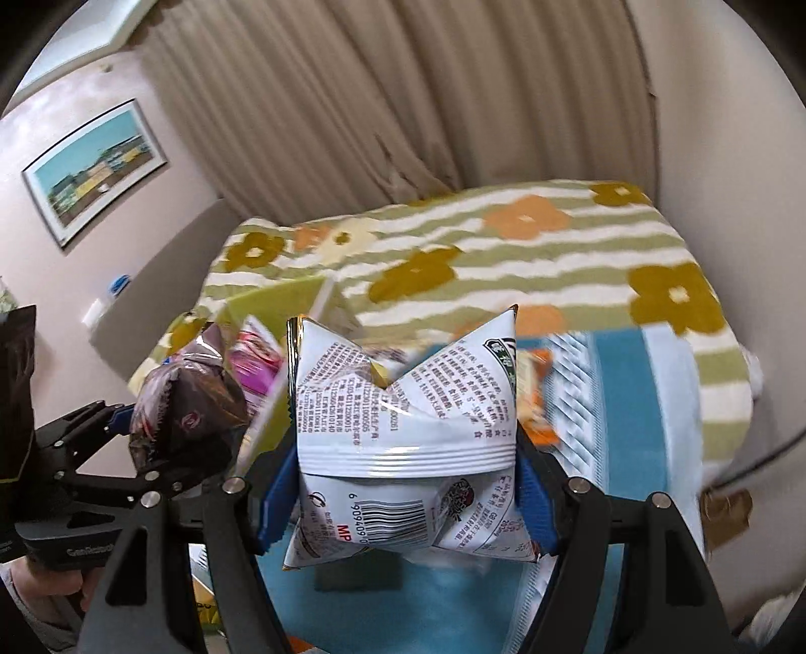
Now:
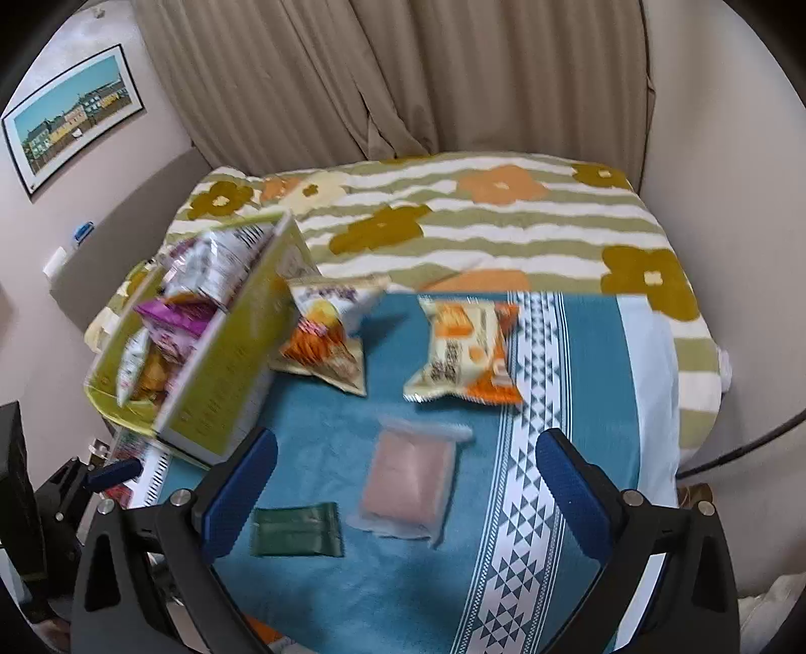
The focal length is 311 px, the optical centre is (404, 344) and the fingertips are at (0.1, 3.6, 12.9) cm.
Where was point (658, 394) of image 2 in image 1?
[684, 419]
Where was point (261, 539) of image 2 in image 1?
[324, 576]
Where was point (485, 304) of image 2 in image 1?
[523, 353]
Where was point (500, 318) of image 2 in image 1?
[538, 366]
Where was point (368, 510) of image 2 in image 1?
[426, 548]
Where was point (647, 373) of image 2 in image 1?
[673, 401]
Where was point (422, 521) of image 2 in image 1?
[474, 555]
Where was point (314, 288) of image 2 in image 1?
[363, 350]
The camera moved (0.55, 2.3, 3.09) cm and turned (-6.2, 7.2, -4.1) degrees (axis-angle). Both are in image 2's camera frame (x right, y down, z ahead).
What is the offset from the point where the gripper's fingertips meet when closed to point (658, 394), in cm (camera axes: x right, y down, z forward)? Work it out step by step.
Match in image 1: (684, 419)
Lens distortion: too large to triangulate
Depth by eye: about 21.5 cm
Right of the camera: about 23.7 cm
Down from the camera: about 4.6 cm
Offset = (right, down, depth) - fingertips = (23.7, 4.6, 21.5) - (0.1, 3.6, 12.9) = (23.6, 1.0, 8.6) cm
Between the fingers? no
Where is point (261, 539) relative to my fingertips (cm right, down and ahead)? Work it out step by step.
Match in image 1: (324, 576)
Lens distortion: too large to triangulate
Depth by eye: about 22.6 cm
Right of the camera: about -13.4 cm
Down from the camera: about 18.4 cm
Offset = (right, down, depth) - fingertips = (-13.4, 18.4, 22.6) - (0.1, 3.6, 12.9) = (-13.5, 14.8, 9.7) cm
Between the fingers? no
